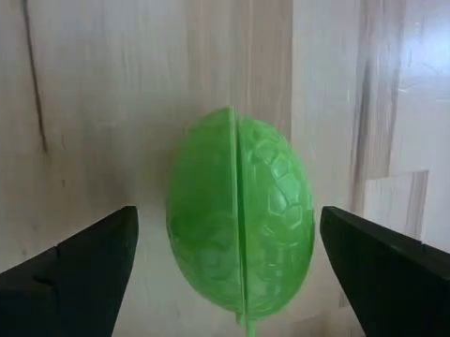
1. Looking at this photo, what's the depth of the green bumpy toy fruit?
~8.4 cm
